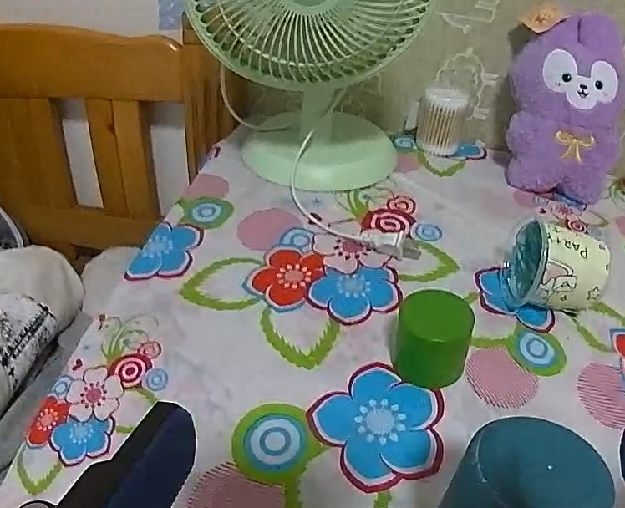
the spot at pixel <207, 168> observed depth = 54.2 cm.
the spot at pixel <251, 51> distance to camera = 40.9 cm.
the spot at pixel <219, 287> depth (from camera) = 40.0 cm.
the spot at pixel <110, 388> camera range = 31.6 cm.
further back: the spot at pixel <535, 158> or the spot at pixel <190, 410> = The spot at pixel <535, 158>.
the spot at pixel <184, 324> camera depth = 36.6 cm.
